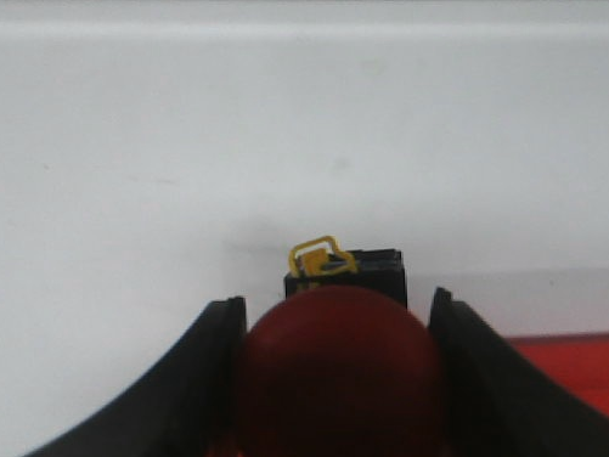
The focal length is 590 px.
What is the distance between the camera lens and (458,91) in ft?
0.953

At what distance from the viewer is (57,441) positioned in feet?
0.244

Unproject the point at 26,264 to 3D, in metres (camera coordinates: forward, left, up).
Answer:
(0.275, 0.123, -0.016)

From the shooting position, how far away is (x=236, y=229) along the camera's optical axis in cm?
28.0

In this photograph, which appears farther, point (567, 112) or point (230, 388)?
point (567, 112)

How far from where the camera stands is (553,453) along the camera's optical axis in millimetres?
67

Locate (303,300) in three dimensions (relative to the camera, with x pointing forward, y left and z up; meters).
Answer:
(0.107, 0.000, -0.013)

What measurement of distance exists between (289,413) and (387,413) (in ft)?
0.052

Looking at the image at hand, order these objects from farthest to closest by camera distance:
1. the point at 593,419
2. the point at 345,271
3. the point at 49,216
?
the point at 49,216 → the point at 345,271 → the point at 593,419

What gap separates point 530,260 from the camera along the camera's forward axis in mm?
279

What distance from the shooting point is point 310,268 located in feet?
0.455

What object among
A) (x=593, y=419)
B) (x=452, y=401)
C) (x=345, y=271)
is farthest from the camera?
(x=345, y=271)

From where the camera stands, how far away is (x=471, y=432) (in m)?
0.093

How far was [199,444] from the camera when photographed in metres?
0.086

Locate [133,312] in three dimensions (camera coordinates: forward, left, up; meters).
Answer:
(0.274, 0.076, -0.038)

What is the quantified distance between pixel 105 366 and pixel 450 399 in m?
0.203

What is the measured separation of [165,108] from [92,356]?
11.7 centimetres

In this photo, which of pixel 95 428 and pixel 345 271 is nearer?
pixel 95 428

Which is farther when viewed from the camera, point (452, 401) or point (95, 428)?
point (452, 401)

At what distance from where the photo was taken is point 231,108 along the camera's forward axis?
0.940 feet

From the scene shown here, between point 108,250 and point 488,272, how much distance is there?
0.175m

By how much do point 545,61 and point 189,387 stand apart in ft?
0.885

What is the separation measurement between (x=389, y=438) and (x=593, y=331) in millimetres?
213
